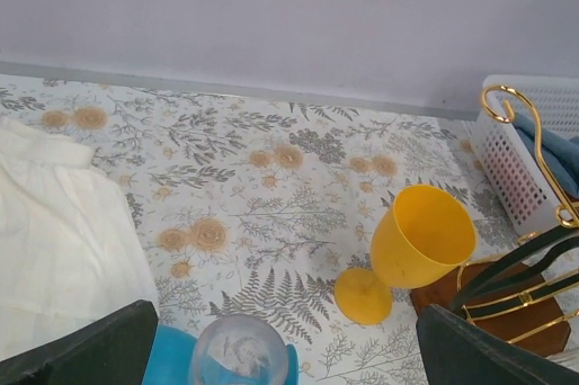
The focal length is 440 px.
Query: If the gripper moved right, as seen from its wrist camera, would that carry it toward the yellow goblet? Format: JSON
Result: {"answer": "yes"}
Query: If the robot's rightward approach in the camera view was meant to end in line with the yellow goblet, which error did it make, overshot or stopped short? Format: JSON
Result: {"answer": "stopped short"}
